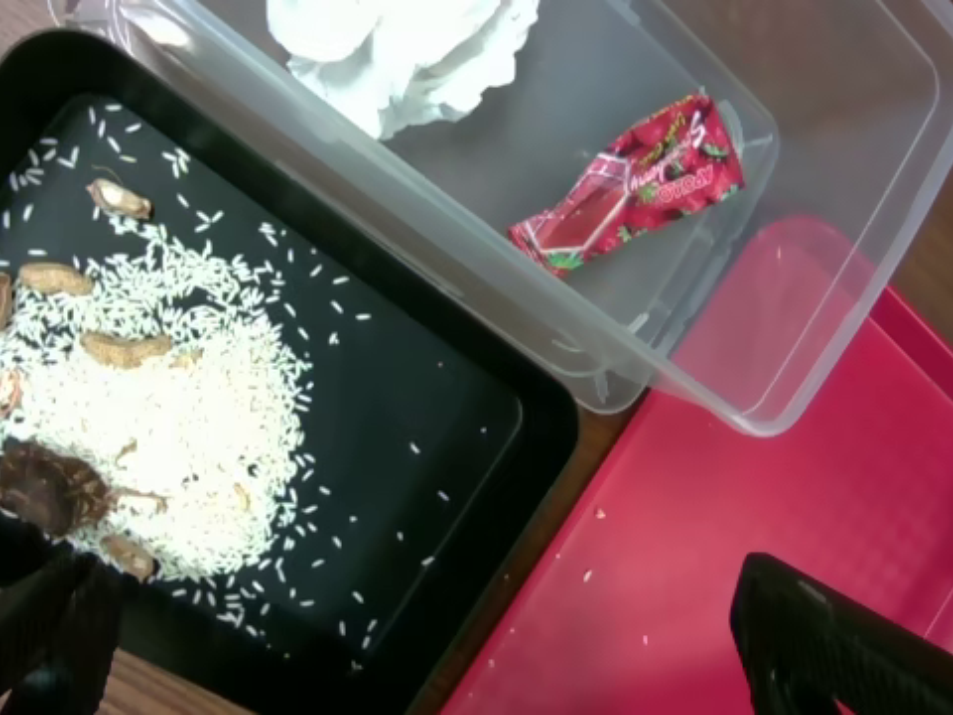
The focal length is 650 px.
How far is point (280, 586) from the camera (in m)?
0.299
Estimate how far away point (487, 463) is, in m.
0.324
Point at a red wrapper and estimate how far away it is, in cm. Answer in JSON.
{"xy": [666, 171], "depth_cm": 31.9}
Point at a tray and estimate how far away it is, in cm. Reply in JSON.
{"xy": [439, 420], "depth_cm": 31.5}
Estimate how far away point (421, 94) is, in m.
0.268
